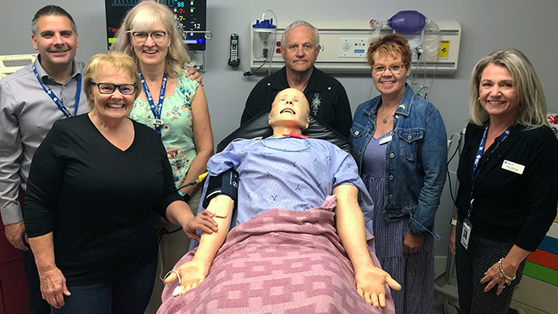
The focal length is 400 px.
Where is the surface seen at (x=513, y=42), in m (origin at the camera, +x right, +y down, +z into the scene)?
(1.68, -0.82, 2.86)

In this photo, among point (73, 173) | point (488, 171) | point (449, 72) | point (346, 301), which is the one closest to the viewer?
point (346, 301)

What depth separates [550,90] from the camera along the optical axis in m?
2.93

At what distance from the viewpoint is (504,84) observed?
161 centimetres

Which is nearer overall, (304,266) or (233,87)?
(304,266)

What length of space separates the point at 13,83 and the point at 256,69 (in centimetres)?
151

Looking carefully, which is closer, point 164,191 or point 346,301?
point 346,301

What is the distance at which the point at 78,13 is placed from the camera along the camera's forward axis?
8.81ft

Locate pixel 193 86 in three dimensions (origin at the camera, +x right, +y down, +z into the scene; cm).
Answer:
(-42, -35, 195)

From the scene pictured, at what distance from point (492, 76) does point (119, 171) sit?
152 centimetres

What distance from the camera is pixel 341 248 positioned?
4.98 feet

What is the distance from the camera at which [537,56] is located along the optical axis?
9.46 feet

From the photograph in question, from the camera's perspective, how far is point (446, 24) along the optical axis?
9.02 ft

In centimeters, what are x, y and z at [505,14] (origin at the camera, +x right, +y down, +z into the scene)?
(161, -101, 282)

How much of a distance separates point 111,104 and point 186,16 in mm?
1315

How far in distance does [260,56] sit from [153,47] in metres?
1.03

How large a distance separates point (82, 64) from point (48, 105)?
0.97 ft

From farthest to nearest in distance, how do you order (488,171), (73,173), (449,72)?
(449,72), (488,171), (73,173)

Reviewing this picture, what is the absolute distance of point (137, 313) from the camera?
66.9 inches

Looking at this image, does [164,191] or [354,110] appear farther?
[354,110]

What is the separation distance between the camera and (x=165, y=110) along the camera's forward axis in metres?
1.87

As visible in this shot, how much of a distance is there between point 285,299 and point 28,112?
4.56 ft

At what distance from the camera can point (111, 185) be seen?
4.68ft
